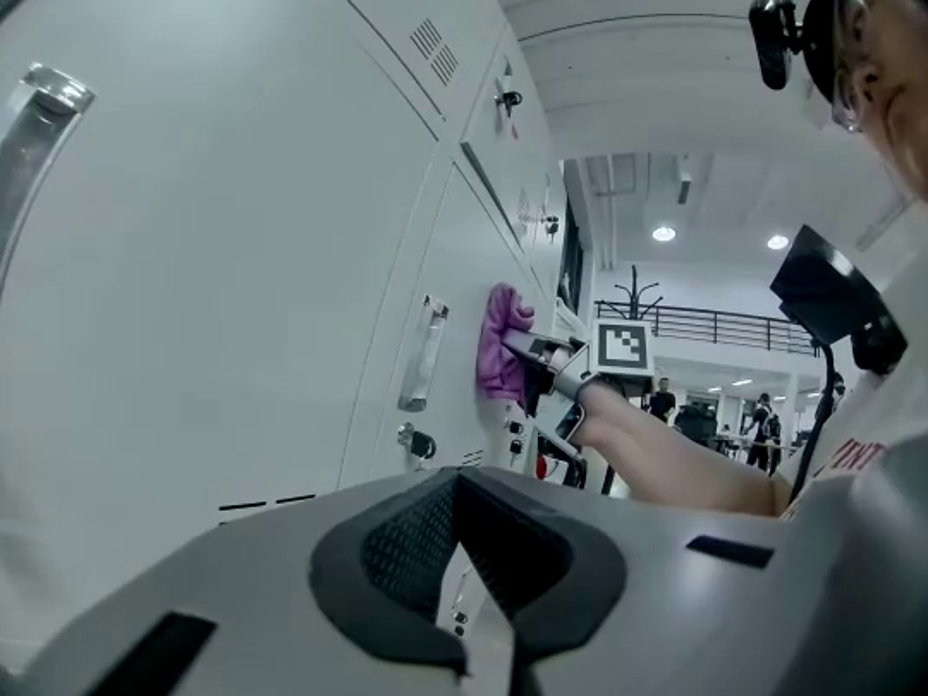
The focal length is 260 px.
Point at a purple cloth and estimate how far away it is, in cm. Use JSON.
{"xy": [499, 372], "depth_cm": 33.9}
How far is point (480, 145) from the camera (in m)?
0.28
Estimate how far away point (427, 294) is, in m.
0.24
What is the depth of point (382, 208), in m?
0.18
